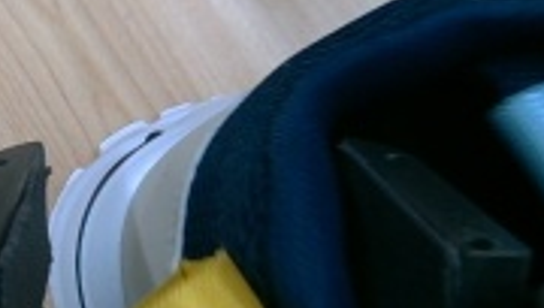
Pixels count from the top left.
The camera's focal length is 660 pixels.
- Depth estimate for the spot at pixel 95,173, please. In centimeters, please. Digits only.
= 16.6
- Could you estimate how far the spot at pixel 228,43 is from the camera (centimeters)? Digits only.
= 18.3
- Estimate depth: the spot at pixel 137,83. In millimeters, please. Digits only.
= 175
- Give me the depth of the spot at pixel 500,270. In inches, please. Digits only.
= 2.9
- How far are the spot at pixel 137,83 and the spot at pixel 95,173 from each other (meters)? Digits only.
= 0.028
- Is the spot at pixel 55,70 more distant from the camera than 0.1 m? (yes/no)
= yes
